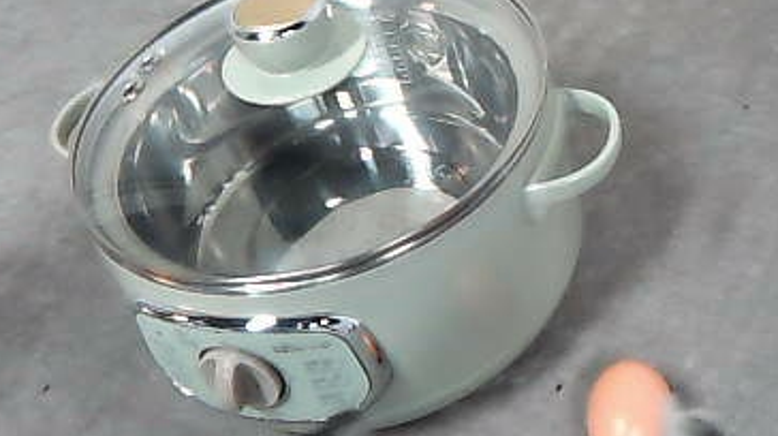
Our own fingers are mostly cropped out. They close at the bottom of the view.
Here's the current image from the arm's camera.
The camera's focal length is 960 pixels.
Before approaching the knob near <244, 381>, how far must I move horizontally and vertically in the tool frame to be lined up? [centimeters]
left by 12.5, down by 13.8

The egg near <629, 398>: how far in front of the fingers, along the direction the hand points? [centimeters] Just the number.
27.9

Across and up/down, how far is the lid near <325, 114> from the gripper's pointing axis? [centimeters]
left by 11.5, down by 5.7

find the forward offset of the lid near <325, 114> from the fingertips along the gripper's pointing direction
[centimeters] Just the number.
42.4

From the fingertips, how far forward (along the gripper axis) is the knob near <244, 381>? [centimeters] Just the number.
26.0

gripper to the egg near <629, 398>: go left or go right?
right

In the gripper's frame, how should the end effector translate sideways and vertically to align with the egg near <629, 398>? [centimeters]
right by 4.7, down by 15.8

